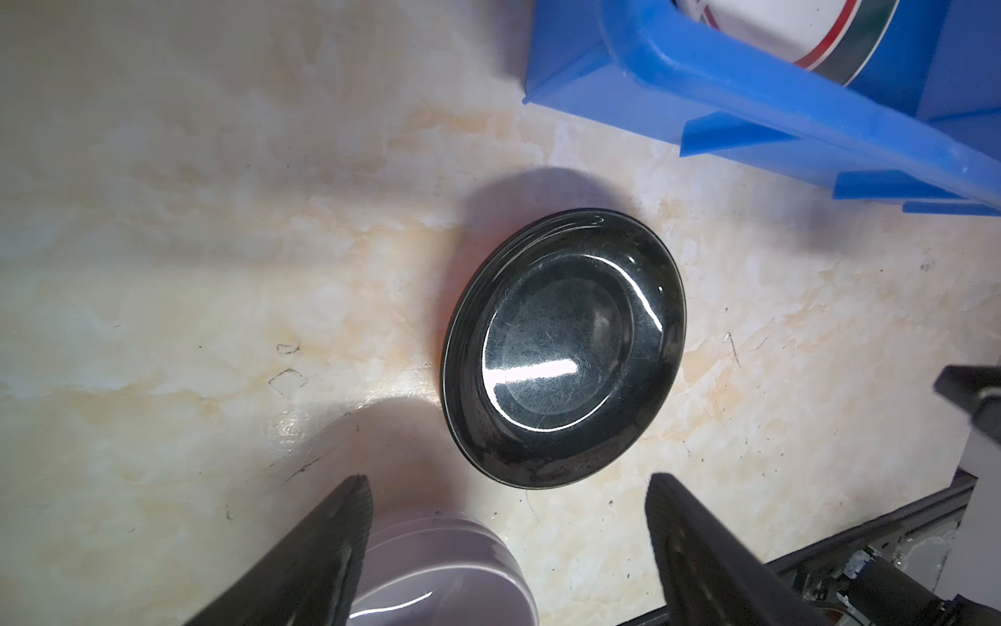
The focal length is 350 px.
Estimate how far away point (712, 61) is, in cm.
9.3
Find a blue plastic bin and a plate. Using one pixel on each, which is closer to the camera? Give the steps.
Blue plastic bin: pixel (627, 66), depth ≈ 9.4 cm
Plate: pixel (564, 337), depth ≈ 20.2 cm
Compare the depths: 9.4 < 20.2
Closer: blue plastic bin
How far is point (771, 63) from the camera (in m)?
0.101
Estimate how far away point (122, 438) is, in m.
0.145
